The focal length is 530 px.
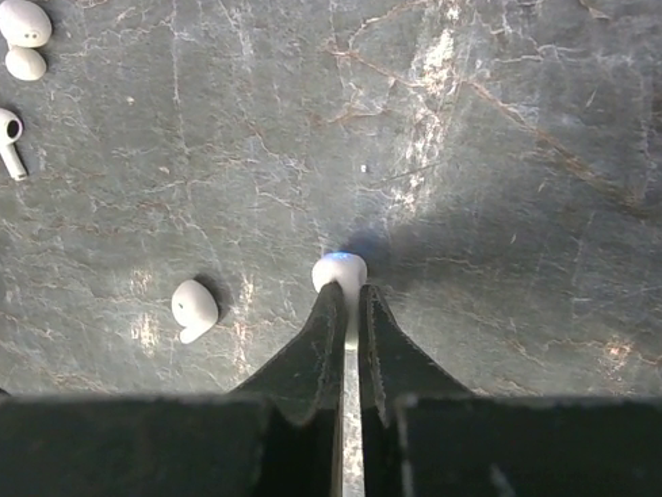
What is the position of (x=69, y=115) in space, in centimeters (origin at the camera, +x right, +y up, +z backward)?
(-10.0, 5.1, -20.6)

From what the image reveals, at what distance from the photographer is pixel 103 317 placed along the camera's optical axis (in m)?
0.249

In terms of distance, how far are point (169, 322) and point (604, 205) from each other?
0.172 meters

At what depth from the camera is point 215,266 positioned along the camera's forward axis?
0.195m

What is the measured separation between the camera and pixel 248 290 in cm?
19.1

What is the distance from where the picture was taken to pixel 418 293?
153mm

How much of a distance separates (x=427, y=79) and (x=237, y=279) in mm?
100

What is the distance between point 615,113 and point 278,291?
117 mm

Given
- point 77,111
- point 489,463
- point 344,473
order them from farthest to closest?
point 77,111, point 344,473, point 489,463

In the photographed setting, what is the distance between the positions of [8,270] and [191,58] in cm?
18.1

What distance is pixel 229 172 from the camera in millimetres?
174

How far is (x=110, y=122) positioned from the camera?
19.5 cm

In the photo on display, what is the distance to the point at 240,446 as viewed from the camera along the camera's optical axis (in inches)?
1.32

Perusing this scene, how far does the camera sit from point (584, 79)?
0.359 ft

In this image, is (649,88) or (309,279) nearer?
(649,88)

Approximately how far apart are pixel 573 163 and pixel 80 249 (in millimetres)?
205

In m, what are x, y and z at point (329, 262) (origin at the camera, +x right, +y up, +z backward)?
(0.000, -0.004, -0.154)

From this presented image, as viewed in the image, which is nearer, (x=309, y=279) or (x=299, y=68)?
(x=299, y=68)

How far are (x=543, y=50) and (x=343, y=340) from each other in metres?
0.076

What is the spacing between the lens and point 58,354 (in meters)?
0.286

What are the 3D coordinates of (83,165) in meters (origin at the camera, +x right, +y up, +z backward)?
(-0.098, 0.033, -0.214)

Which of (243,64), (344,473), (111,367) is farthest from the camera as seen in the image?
(111,367)

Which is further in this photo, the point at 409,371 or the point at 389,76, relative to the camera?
the point at 389,76
